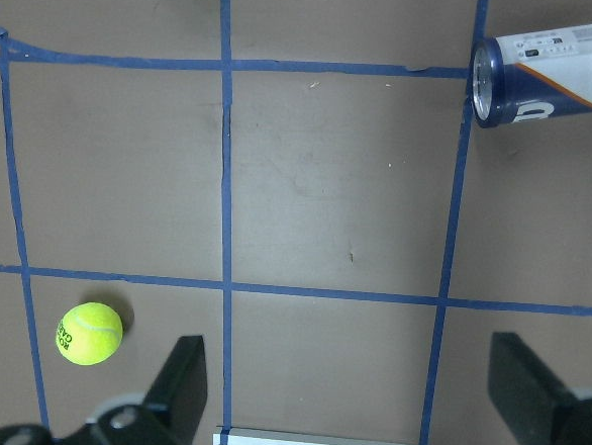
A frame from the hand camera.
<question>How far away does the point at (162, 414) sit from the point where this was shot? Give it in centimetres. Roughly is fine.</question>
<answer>The point at (162, 414) sits about 11 cm away.</answer>
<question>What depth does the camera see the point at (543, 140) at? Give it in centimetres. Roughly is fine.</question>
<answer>45 cm or so.</answer>
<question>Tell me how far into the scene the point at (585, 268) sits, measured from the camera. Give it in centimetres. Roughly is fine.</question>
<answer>Depth: 48 cm.</answer>
